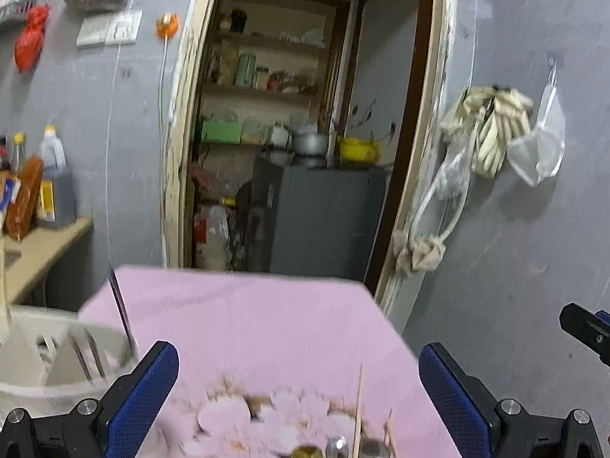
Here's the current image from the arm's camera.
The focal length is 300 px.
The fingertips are 17.2 centimeters off the work surface.
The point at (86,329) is 11.4 centimeters above the work surface.
